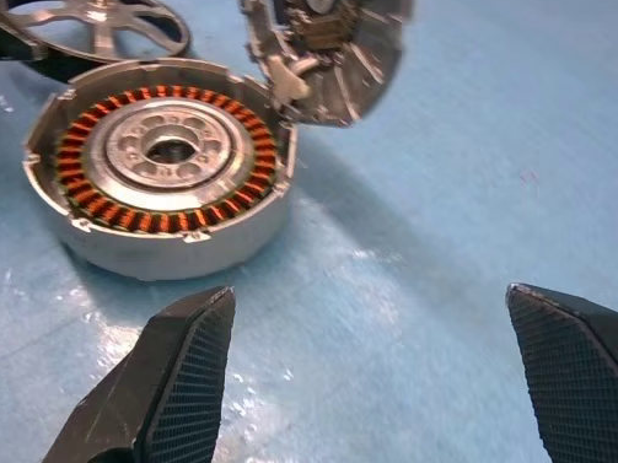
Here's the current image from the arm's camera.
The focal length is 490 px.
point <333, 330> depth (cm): 18.2
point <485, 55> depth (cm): 31.1
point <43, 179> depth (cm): 17.1
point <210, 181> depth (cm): 18.2
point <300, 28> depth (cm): 18.4
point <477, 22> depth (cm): 33.3
